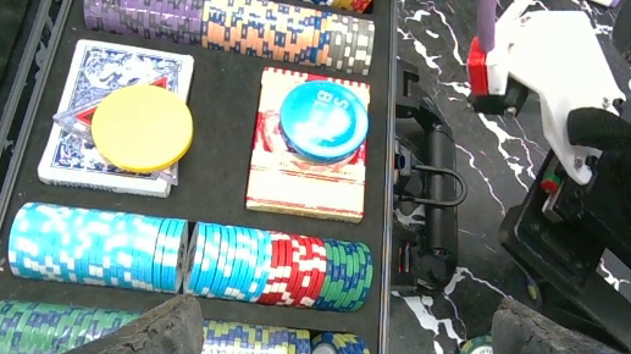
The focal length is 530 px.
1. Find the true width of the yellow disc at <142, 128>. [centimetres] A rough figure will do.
roughly 5 cm
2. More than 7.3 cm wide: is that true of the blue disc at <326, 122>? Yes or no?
no
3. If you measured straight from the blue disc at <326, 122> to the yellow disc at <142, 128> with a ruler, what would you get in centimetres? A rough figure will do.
roughly 10 cm
